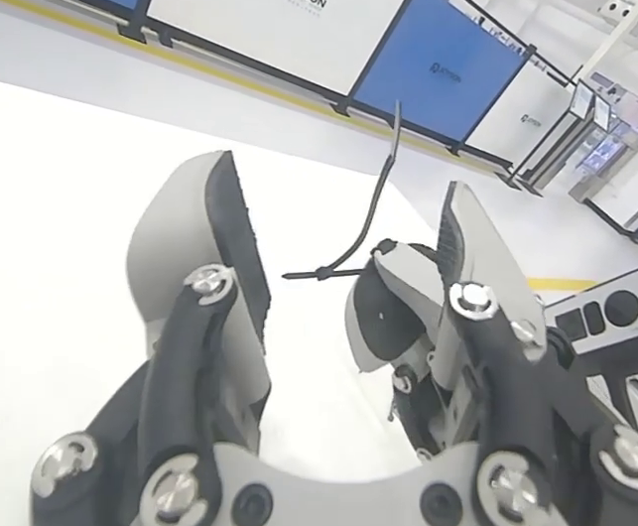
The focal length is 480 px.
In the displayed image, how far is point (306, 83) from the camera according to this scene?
259.2 cm

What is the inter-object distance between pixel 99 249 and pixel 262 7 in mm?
2232

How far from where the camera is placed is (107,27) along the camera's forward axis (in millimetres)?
1976

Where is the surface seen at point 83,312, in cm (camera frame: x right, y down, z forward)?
(-16.1, 3.1, 32.8)

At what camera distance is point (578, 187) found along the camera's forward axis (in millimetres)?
4000

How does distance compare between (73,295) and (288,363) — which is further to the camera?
(288,363)

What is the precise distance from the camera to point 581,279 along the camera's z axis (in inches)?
103.89

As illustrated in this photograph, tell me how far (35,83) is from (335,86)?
1677mm

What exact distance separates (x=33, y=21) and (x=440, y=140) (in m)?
2.616

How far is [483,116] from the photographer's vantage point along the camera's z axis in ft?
10.464

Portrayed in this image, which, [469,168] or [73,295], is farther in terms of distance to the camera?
[469,168]

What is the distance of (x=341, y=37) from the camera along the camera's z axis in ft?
7.947

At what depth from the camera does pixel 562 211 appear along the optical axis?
3.544 m

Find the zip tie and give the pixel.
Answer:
[385,178]

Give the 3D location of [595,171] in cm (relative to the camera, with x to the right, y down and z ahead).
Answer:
(253.3, -83.3, 381.4)

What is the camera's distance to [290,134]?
2170 mm

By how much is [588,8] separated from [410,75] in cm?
420.9

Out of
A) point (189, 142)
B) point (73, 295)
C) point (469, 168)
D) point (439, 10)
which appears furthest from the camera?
point (469, 168)
